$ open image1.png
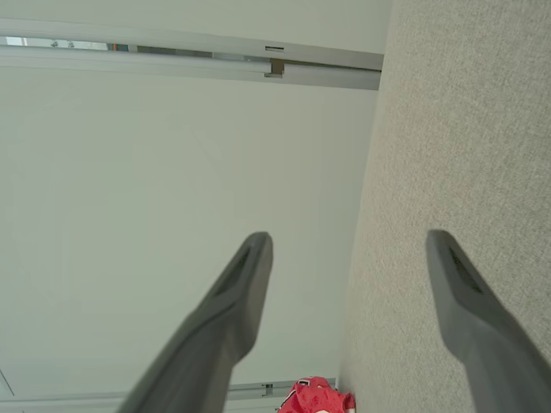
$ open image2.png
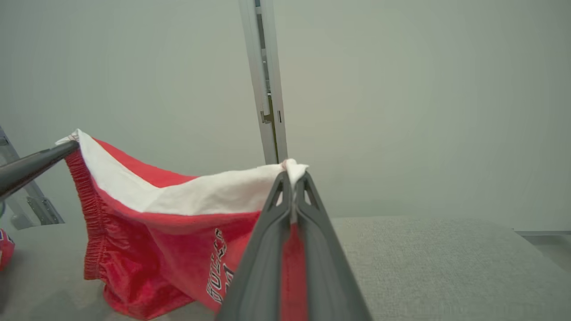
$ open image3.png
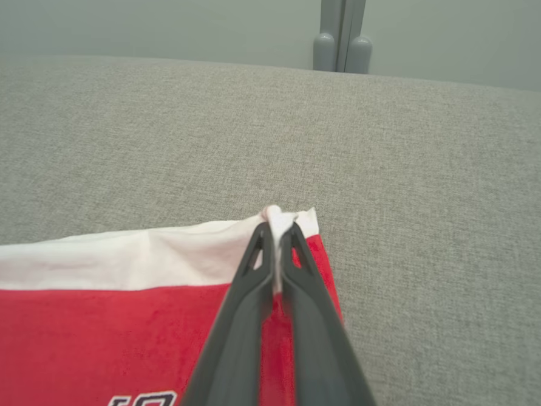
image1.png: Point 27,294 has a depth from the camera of 107.4cm.
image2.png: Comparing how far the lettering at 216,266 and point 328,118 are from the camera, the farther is point 328,118.
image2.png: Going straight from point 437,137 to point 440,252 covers 40.7cm.
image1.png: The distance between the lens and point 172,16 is 74.3cm.
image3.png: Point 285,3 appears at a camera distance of 52.4cm.
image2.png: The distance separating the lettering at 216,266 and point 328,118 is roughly 53.5cm.
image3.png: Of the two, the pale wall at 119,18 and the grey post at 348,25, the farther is the pale wall.
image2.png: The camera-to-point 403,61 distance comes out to 54.2cm.
